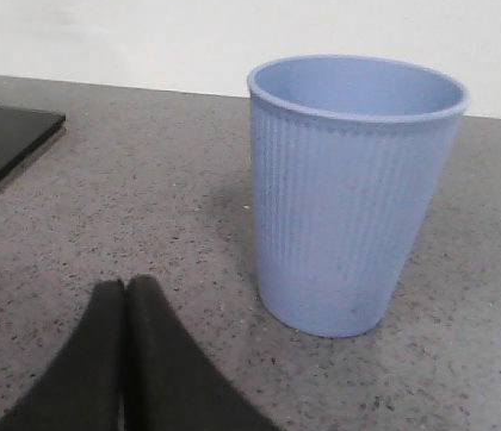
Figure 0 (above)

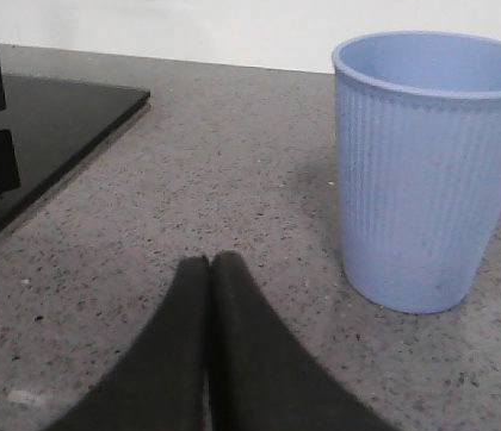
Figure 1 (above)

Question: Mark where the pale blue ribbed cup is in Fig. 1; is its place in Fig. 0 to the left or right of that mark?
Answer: left

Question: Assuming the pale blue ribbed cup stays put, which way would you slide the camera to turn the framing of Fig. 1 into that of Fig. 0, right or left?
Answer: right

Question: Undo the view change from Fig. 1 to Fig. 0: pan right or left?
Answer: left

